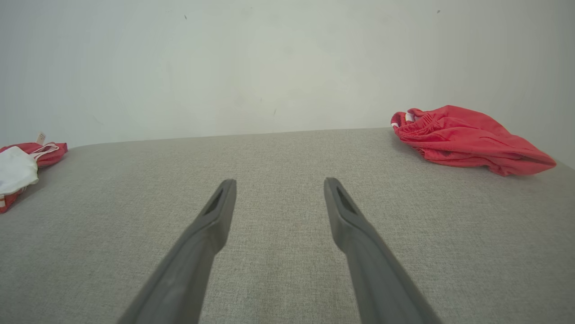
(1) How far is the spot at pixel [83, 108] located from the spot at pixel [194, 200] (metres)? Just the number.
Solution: 0.707
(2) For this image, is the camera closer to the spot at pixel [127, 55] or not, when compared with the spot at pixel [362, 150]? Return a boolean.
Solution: false
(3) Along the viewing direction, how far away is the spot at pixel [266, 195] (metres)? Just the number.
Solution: 0.265
